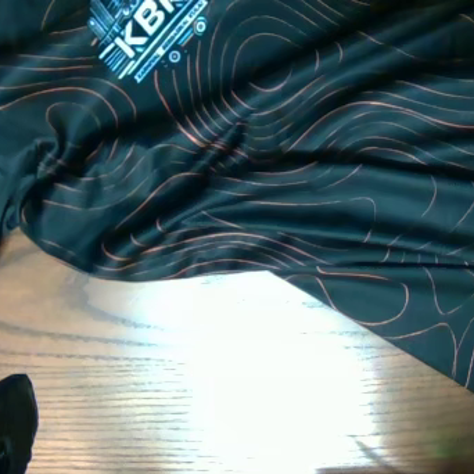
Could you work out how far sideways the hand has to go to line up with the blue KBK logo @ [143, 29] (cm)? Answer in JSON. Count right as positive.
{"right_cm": -6.7}

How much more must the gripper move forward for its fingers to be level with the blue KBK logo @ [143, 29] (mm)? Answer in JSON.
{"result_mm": 221}

